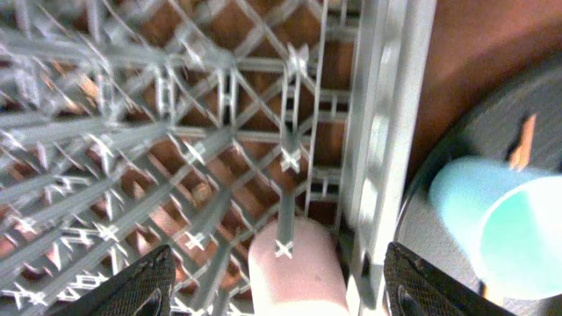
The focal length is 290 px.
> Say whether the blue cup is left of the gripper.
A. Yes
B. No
B
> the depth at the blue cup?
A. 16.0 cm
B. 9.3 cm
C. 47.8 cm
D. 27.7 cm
A
